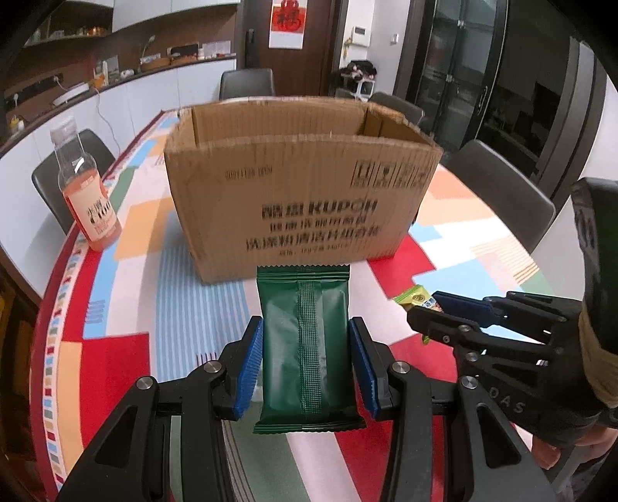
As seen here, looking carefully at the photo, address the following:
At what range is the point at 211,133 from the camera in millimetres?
237

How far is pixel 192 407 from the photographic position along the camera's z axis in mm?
55

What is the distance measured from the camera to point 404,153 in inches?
6.55

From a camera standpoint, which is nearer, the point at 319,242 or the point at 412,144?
the point at 412,144

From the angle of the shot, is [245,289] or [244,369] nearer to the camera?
[244,369]

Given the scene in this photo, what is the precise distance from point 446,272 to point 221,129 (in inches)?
13.37

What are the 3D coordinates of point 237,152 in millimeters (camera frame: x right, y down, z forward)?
(-44, -70, 135)

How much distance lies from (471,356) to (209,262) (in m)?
0.213

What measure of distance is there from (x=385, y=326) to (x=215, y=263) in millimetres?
177

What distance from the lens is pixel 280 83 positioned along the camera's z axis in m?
1.873

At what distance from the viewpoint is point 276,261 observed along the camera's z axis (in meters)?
0.232

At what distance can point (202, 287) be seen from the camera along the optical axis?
234 millimetres

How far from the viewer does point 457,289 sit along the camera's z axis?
265 millimetres

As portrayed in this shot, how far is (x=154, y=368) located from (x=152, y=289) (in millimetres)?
93

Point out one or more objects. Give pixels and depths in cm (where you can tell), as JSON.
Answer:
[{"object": "colourful table", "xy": [127, 348], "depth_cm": 17.6}, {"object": "open cardboard box", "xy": [301, 200], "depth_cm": 18.1}, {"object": "pink drink bottle", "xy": [86, 193]}, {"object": "dark green snack packet", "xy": [305, 348], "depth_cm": 11.0}]

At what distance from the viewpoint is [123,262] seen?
0.242 metres

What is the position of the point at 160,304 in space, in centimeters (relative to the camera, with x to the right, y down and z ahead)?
(-15.3, 4.4, 21.4)

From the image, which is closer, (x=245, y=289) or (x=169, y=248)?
(x=245, y=289)
